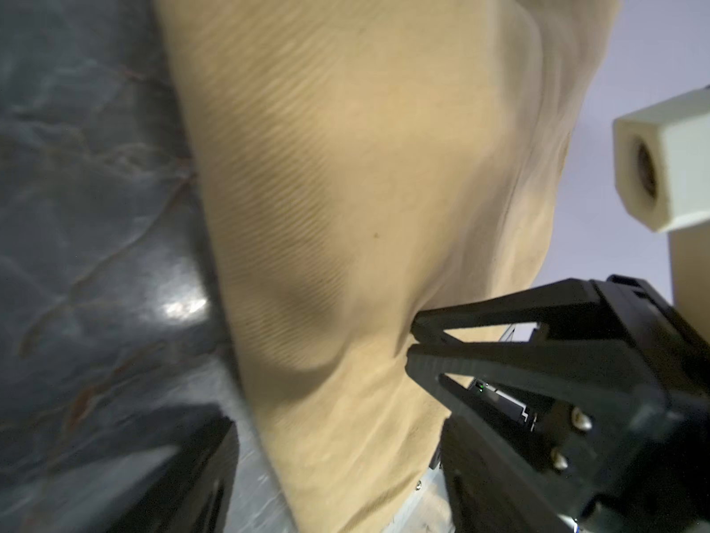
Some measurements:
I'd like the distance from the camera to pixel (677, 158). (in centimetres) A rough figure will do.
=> 9
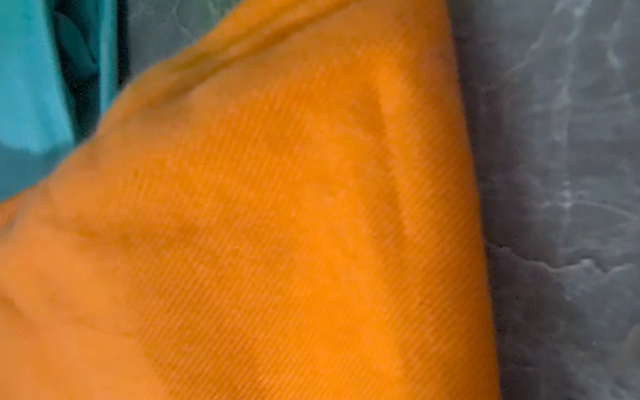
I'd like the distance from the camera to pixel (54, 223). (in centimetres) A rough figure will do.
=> 15
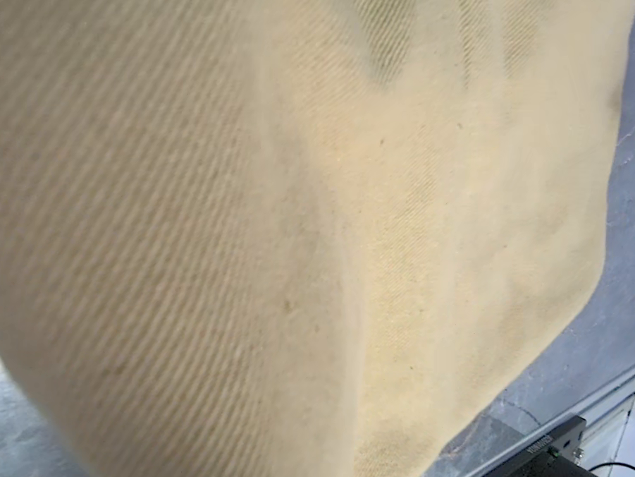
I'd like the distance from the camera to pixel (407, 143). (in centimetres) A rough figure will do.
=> 16
